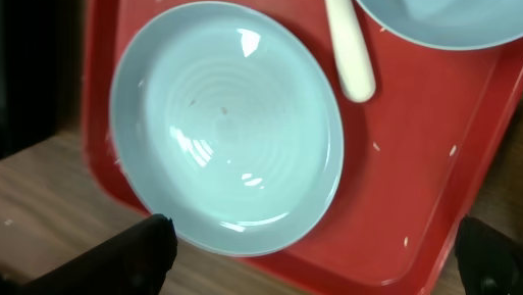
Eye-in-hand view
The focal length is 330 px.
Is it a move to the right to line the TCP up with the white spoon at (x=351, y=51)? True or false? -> true
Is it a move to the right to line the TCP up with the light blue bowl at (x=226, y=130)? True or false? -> false
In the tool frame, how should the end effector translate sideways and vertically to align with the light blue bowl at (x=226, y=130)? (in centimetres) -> It's 6.6 cm left and 4.6 cm down in the gripper's frame.
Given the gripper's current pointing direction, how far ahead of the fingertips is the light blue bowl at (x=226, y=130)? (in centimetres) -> 15.0 cm forward.
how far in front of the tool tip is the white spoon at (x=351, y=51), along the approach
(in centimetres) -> It's 13.0 cm.
